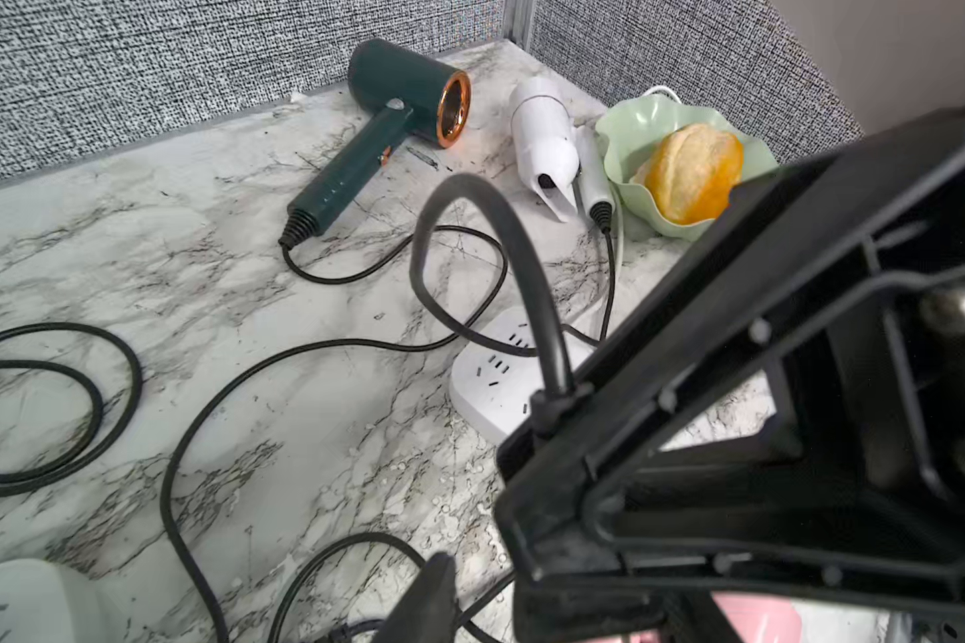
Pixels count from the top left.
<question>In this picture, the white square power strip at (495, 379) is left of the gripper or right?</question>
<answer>left</answer>
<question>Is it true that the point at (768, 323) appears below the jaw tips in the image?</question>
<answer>no</answer>
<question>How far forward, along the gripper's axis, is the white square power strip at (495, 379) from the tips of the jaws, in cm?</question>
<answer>20.0 cm</answer>
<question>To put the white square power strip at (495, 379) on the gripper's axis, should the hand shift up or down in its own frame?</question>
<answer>down</answer>
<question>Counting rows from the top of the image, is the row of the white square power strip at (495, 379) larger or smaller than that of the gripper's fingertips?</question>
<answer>smaller</answer>
